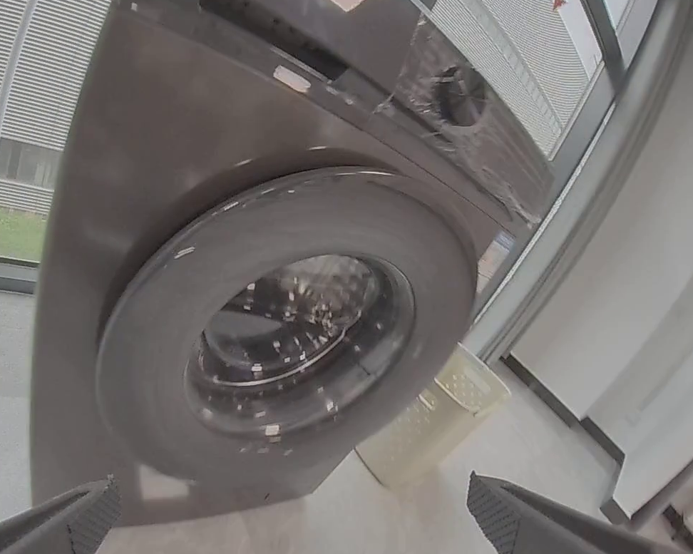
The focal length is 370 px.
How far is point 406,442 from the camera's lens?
0.915 metres

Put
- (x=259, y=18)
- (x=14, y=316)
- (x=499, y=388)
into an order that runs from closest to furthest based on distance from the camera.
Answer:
1. (x=259, y=18)
2. (x=14, y=316)
3. (x=499, y=388)

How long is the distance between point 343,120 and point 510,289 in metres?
2.191

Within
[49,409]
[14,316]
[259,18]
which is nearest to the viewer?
[259,18]

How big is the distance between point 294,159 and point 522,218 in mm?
388

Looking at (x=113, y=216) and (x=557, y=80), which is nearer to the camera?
(x=113, y=216)

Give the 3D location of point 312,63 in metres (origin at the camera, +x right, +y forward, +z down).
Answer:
(-0.021, 0.258, -0.161)

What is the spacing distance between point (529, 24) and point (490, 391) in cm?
150.4

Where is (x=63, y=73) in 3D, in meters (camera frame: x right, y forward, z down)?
(-0.652, 0.659, -0.504)

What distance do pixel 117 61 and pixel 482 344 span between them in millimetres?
2408

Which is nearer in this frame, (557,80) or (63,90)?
(63,90)

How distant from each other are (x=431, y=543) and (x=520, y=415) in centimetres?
138.1

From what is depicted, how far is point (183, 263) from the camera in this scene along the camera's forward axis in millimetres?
284

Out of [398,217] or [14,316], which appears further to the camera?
[14,316]

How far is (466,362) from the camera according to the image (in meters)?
1.200

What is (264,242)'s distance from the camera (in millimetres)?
325

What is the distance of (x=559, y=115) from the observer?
187.8 cm

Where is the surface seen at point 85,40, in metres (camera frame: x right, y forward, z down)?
(-0.587, 0.651, -0.575)

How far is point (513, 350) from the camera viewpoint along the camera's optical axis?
2659 mm

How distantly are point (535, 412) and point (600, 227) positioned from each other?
130.0cm

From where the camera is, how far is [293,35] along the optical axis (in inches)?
9.31

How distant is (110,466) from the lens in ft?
1.267

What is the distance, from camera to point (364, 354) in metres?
0.557
